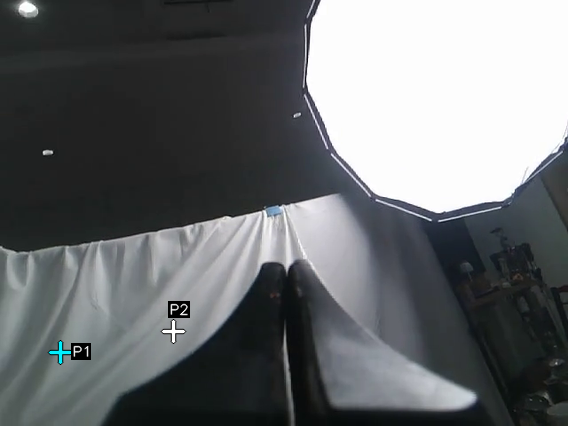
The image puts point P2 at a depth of 1.2 meters.
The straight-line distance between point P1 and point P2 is 0.3 meters.
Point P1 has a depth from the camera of 1.1 meters.
